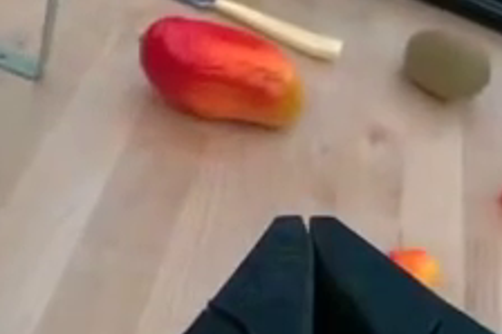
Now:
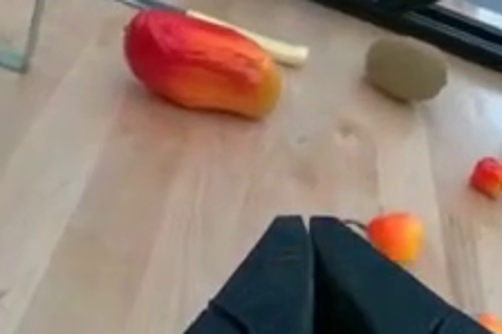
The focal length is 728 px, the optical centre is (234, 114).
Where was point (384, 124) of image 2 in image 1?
[417, 128]
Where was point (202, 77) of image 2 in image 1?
[220, 91]
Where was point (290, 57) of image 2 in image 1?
[322, 50]
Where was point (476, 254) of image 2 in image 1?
[497, 285]
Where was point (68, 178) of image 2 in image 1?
[74, 206]
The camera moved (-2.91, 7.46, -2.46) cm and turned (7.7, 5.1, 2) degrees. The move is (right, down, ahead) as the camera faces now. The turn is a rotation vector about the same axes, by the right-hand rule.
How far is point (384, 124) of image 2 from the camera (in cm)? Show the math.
Same point in image 1: (417, 128)
Lens distortion: small
Without the rotation = (417, 128) rotated by (-7.7, -5.1, -2) degrees = (353, 220)
Disparity in y = 220 - 124 = 96 px
Pixels from centre = 220 - 114 = 106 px
Depth = (focal length * move down - pixels from centre * move ahead) / disparity = (728 * 7.46 - 106 * (-2.46)) / 96 = (5430.88 - (-260.76)) / 96 = 5691.64 / 96 = 59.3 cm
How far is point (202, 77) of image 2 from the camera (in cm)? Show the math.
Same point in image 1: (220, 91)
Lens distortion: small
Without the rotation = (220, 91) rotated by (-7.7, -5.1, -2) degrees = (155, 191)
Disparity in y = 191 - 77 = 114 px
Pixels from centre = 191 - 114 = 77 px
Depth = (focal length * move down - pixels from centre * move ahead) / disparity = (728 * 7.46 - 77 * (-2.46)) / 114 = (5430.88 - (-189.42)) / 114 = 5620.3 / 114 = 49.3 cm
